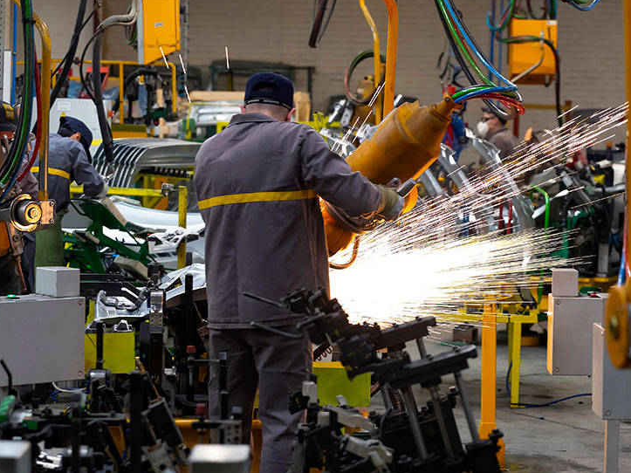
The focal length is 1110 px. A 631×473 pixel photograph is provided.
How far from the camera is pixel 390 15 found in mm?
4573

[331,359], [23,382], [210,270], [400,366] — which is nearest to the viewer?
[400,366]

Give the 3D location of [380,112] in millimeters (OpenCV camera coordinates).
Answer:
(279, -531, 4744)

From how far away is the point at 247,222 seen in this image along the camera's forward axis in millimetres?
4201

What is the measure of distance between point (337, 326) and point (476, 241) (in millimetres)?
3762

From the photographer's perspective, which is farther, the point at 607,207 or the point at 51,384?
the point at 607,207

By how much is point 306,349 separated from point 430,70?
516 inches

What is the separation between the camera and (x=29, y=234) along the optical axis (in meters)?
6.43

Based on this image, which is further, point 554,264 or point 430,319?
point 554,264

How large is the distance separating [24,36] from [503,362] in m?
5.41

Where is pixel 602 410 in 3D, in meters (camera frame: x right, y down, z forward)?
(0.97, 0.59, 3.79)

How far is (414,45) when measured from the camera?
662 inches

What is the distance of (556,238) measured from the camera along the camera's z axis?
27.0 feet

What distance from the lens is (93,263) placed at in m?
7.03

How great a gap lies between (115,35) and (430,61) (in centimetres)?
480

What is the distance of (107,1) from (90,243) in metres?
10.3

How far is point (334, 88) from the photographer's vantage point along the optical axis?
17.0m

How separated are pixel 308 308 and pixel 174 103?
9.41 metres

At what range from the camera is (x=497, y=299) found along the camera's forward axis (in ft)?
22.0

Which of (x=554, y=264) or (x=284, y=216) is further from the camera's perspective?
(x=554, y=264)

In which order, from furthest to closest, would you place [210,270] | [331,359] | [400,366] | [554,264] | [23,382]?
[554,264]
[331,359]
[210,270]
[23,382]
[400,366]

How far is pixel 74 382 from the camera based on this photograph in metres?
4.56

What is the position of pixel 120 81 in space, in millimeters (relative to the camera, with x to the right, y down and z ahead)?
(-2379, -1886, 13419)
